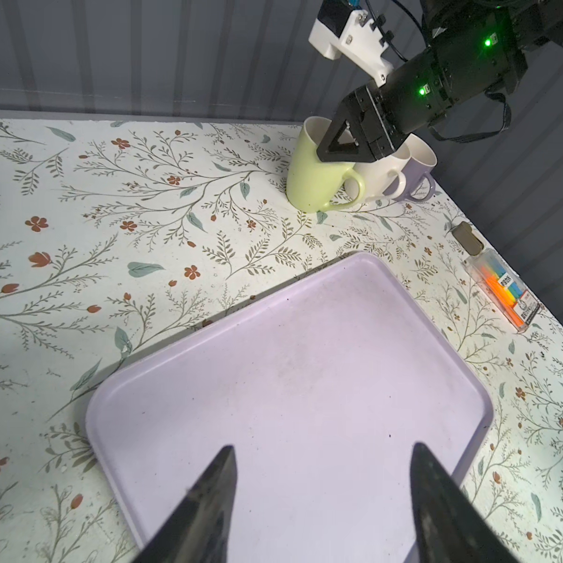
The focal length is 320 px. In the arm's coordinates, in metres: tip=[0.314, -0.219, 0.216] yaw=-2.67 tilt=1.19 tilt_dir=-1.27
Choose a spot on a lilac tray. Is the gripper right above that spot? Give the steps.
Lilac tray: at (323, 378)
Going straight down, the gripper lands at: (215, 525)
Error right in the image ~ 0.089 m
Error up in the image ~ 0.121 m
Image right, in the arm's axes = (cos(yaw), sin(yaw)) = (cos(-2.67), sin(-2.67)) = (-0.891, -0.454)
Image up, in the arm's axes = (-sin(yaw), cos(yaw)) = (0.454, -0.891)
Move = error right * image right + error up * image up = 0.089 * (-0.891, -0.454) + 0.121 * (0.454, -0.891) = (-0.024, -0.148) m
New position = tip + move = (0.314, -0.219) + (-0.024, -0.148) = (0.290, -0.367) m
Length of the move = sqrt((-0.024)**2 + (-0.148)**2) = 0.150 m
Lined up (within 0.02 m)? 0.150 >= 0.02, so no
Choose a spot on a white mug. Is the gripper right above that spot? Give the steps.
White mug: at (380, 172)
Going straight down, the gripper lands at: (215, 525)
Error right in the image ~ 0.152 m
Error up in the image ~ 0.405 m
Image right, in the arm's axes = (cos(yaw), sin(yaw)) = (cos(-2.67), sin(-2.67)) = (-0.891, -0.454)
Image up, in the arm's axes = (-sin(yaw), cos(yaw)) = (0.454, -0.891)
Move = error right * image right + error up * image up = 0.152 * (-0.891, -0.454) + 0.405 * (0.454, -0.891) = (0.048, -0.430) m
New position = tip + move = (0.314, -0.219) + (0.048, -0.430) = (0.362, -0.649) m
Length of the move = sqrt(0.048**2 + (-0.430)**2) = 0.433 m
Lined up (within 0.02 m)? 0.433 >= 0.02, so no
